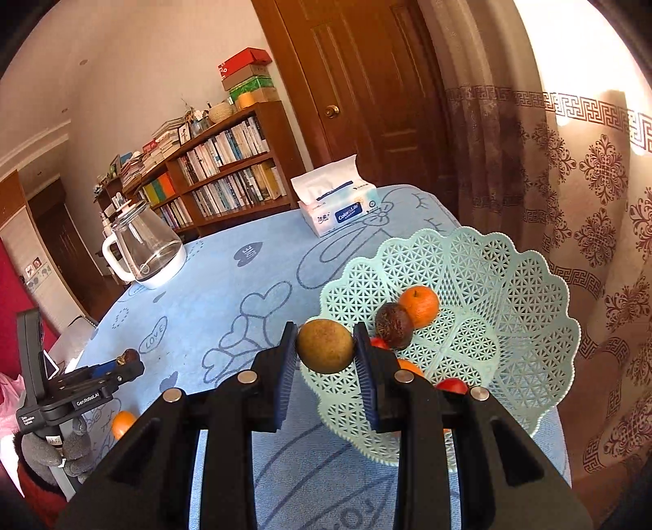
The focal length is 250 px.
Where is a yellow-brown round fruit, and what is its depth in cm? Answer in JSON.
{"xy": [325, 345], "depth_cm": 10.6}
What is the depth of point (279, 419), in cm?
6.9
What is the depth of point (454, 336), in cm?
19.6
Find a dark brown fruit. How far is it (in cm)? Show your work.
Position in the image: (393, 324)
Edges: (380, 339), (408, 313)
Apparent size = sqrt((408 - 380)**2 + (339 - 313)**2) = 38 px
True size ~ 3.1 cm
Distance from the camera = focal length * true size / apparent size = 250 * 3.1 / 38 = 20.4 cm
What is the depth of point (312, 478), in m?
0.138
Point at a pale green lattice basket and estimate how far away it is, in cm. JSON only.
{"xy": [509, 294], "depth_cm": 18.2}
